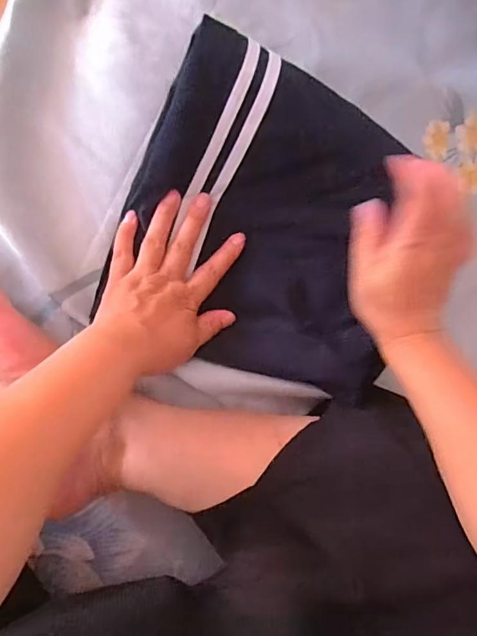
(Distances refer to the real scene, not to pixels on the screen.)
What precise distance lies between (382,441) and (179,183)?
0.271m

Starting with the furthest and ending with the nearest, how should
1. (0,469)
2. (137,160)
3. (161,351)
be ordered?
(137,160)
(161,351)
(0,469)

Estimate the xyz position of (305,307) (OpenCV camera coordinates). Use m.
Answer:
(0.060, -0.010, 0.429)

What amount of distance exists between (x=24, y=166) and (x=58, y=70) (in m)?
0.085

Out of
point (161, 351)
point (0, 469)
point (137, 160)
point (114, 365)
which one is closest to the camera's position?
point (0, 469)

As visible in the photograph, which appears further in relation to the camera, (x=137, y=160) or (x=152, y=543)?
(x=152, y=543)

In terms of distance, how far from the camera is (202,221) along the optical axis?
1.359 ft

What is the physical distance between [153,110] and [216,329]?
197 mm

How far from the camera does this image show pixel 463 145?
46.8cm

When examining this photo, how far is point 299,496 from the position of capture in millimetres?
358

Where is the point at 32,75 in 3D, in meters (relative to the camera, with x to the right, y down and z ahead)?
(-0.167, -0.197, 0.386)

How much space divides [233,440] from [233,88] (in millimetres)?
275

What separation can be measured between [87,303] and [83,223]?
2.75 inches

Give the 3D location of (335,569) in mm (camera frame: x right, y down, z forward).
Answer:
(70, 181, 342)

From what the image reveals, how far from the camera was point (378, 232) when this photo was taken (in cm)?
37.0

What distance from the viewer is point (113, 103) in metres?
0.406

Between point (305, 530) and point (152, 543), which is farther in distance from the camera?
point (152, 543)

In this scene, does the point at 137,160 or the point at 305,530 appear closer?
the point at 305,530

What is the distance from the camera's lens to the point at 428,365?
356mm

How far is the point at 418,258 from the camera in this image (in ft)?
1.172

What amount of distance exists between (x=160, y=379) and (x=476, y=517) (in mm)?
269

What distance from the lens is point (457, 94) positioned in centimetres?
45.1

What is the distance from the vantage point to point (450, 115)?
1.494ft
